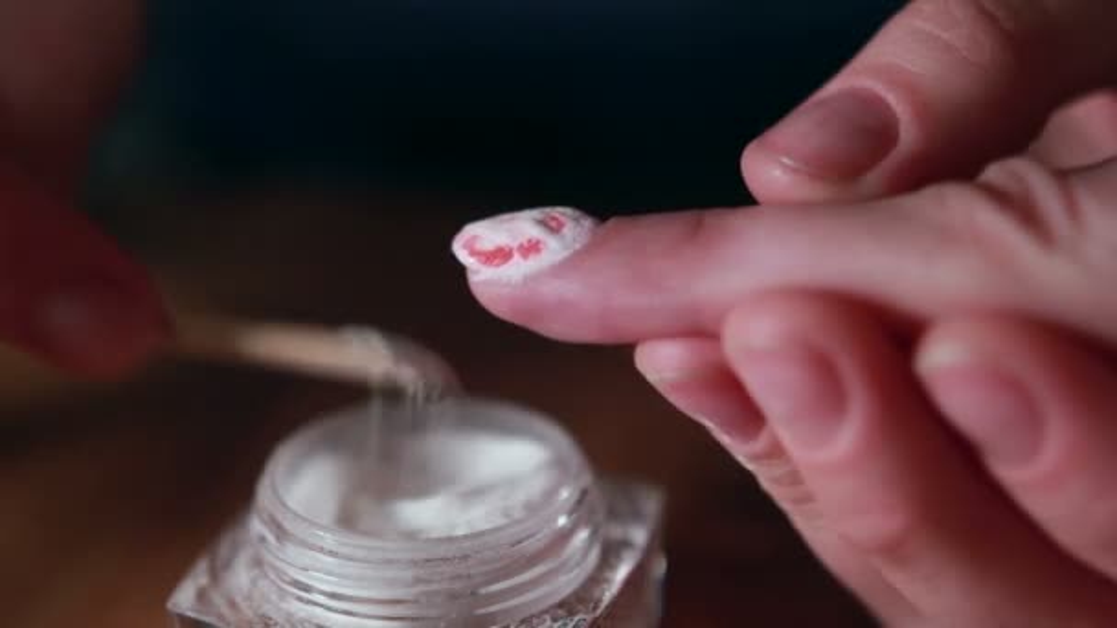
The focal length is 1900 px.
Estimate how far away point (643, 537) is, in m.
0.19
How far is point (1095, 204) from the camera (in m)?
0.15
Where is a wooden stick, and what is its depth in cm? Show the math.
Pixel: (313, 349)
Edge pixels: (177, 327), (452, 371)
Size in pixels = sqrt((452 - 177)**2 + (371 - 327)**2) = 278 px
Real size ~ 3.2 cm
Distance = focal length * real size / size in pixels = 1900 * 3.2 / 278 = 21.9 cm
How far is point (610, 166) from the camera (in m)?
0.29
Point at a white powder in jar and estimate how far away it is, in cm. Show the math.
Pixel: (425, 483)
Edge pixels: (287, 494), (557, 472)
Size in pixels = sqrt((557 - 287)**2 + (494 - 472)**2) = 271 px
Real size ~ 2.7 cm
Distance = focal length * real size / size in pixels = 1900 * 2.7 / 271 = 18.9 cm
